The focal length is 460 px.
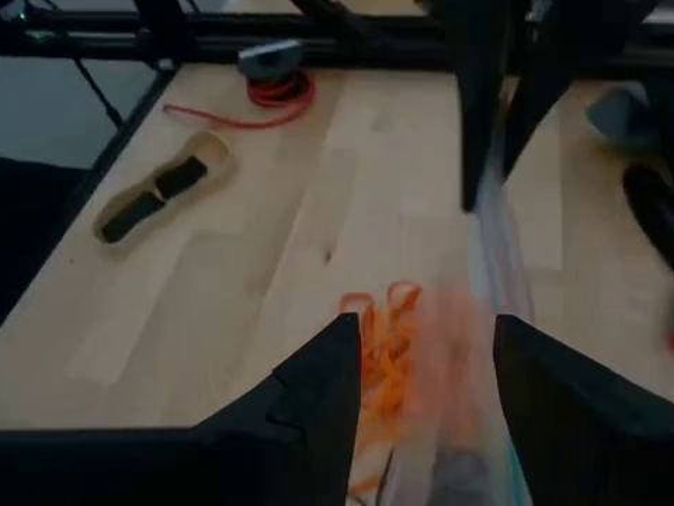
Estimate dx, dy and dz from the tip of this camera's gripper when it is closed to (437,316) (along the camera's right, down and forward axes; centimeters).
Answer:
(4.9, 2.6, 20.6)

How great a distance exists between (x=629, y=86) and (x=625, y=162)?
6.2 centimetres

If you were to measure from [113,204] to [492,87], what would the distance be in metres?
0.364

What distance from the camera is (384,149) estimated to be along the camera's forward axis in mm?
420

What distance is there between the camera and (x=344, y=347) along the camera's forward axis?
0.083 m

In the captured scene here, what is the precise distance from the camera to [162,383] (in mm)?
327

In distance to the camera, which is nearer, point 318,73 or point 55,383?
point 55,383

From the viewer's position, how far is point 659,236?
1.036 feet

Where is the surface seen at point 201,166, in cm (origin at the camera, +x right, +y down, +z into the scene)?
(-12.1, -7.8, 42.5)

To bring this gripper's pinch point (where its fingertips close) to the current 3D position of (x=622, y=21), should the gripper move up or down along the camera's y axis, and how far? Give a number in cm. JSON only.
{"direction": "up", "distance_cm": 8.5}

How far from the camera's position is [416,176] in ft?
1.298

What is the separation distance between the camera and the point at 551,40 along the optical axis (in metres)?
0.131

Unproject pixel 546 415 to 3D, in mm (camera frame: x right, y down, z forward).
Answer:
(34, 26, 70)

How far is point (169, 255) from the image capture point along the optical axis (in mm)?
391

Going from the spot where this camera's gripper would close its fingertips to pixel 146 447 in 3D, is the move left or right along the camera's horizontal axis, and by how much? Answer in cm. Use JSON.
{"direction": "left", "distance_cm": 3.6}

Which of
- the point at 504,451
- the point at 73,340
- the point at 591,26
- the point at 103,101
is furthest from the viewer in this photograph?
the point at 103,101

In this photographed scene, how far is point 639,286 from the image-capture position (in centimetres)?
30.3

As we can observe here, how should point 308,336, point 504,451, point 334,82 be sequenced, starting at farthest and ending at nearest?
point 334,82
point 308,336
point 504,451

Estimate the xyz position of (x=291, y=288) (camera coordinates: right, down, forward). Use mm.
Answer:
(-34, 27, 352)

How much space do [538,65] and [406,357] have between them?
204 mm

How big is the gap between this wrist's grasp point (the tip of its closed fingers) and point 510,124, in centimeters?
8.6

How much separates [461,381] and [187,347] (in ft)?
0.640

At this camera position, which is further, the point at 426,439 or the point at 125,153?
the point at 125,153

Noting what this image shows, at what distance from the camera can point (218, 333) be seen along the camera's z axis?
0.341 metres

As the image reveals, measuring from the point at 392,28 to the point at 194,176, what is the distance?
265 millimetres
